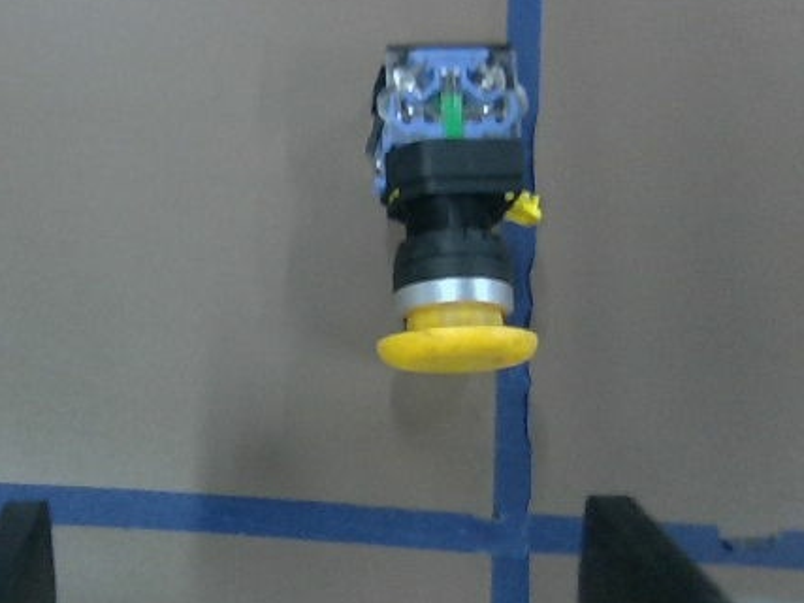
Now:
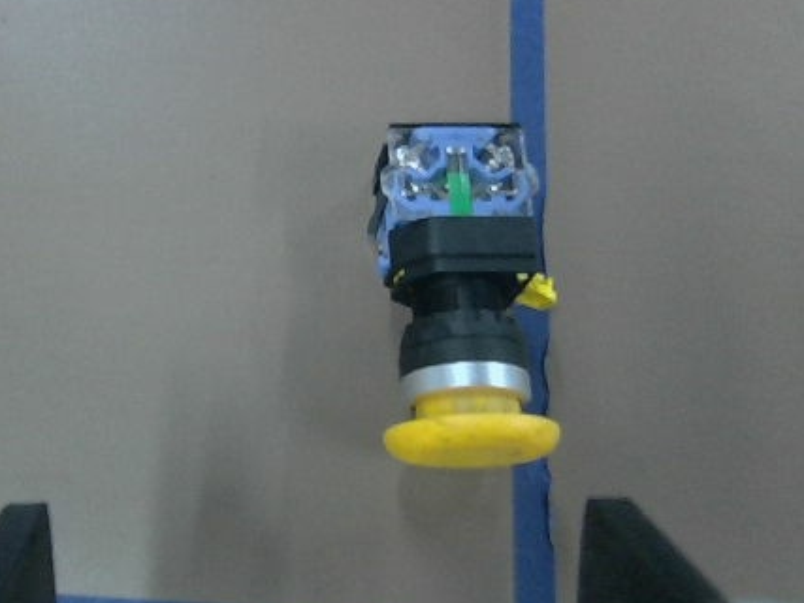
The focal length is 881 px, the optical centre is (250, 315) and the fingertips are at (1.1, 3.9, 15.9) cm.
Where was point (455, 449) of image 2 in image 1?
[442, 357]
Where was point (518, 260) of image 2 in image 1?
[505, 181]
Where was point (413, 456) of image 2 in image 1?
[404, 364]
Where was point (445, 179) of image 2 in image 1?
[439, 102]
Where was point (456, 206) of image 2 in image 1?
[449, 128]
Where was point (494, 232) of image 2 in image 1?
[483, 154]
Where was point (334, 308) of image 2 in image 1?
[334, 221]
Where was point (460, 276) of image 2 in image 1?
[450, 196]
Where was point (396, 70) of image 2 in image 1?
out of view
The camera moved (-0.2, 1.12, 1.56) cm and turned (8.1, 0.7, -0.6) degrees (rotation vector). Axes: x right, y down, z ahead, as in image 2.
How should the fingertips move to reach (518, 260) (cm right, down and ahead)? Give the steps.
Same point in image 1: (505, 181)
Lens distortion: small
Without the rotation = (505, 181) rotated by (-8.1, -0.7, 0.6) degrees = (491, 309)
Shift in y = 309 − 260 = 49 px
Pixels from centre = 309 − 315 = -6 px
Depth = (focal length × move down − pixels from centre × move ahead) ÷ shift = (881 × 1.12 − (-6) × 1.56) ÷ 49 = (986.72 − (-9.36)) ÷ 49 = 996.08 ÷ 49 = 20.3 cm
Right of the camera = (x − centre x) × depth ÷ focal length = (518 − 250) × 20.3 ÷ 881 = 6.2 cm
Down from the camera = (y − centre y) × depth ÷ focal length = (260 − 315) × 20.3 ÷ 881 = -1.3 cm
Offset = (right, down, depth) − fingertips = (6.2, -1.3, 20.3) − (1.1, 3.9, 15.9) = (5.1, -5.2, 4.4) cm
Between the fingers? no
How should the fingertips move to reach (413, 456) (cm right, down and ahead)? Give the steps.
Same point in image 1: (404, 364)
Lens distortion: small
Without the rotation = (404, 364) rotated by (-8.1, -0.7, 0.6) degrees = (394, 492)
Shift in y = 492 − 456 = 36 px
Pixels from centre = 492 − 315 = 177 px
Depth = (focal length × move down − pixels from centre × move ahead) ÷ shift = (881 × 1.12 − 177 × 1.56) ÷ 36 = (986.72 − 276.12) ÷ 36 = 710.6 ÷ 36 = 19.7 cm
Right of the camera = (x − centre x) × depth ÷ focal length = (413 − 250) × 19.7 ÷ 881 = 3.6 cm
Down from the camera = (y − centre y) × depth ÷ focal length = (456 − 315) × 19.7 ÷ 881 = 3.2 cm
Offset = (right, down, depth) − fingertips = (3.6, 3.2, 19.7) − (1.1, 3.9, 15.9) = (2.5, -0.7, 3.8) cm
Between the fingers? no
